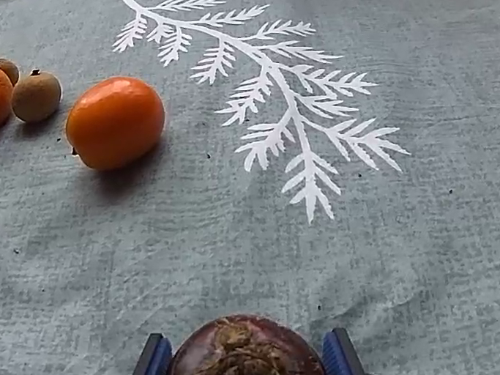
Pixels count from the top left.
Where would you grab the big orange at pixel (x=117, y=121), its right or left side, to pull it in toward the middle of the image? -> Right.
Which half, top or bottom, does the big orange at pixel (x=117, y=121) occupy after the frame is given a three-quarter turn clockwise? -> Bottom.
